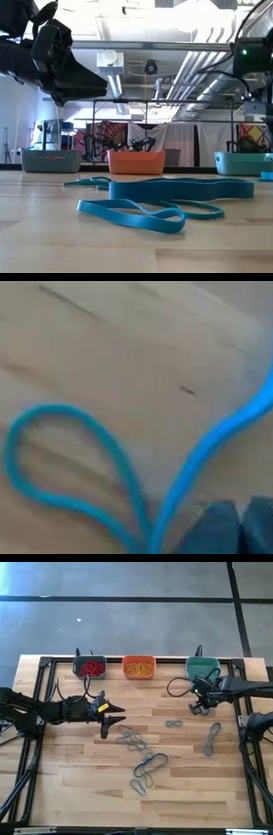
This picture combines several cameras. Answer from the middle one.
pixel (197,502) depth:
16.0 cm
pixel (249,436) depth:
15.8 cm
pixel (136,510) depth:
16.0 cm
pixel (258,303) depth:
15.6 cm
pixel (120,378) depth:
15.8 cm
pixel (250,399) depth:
15.6 cm
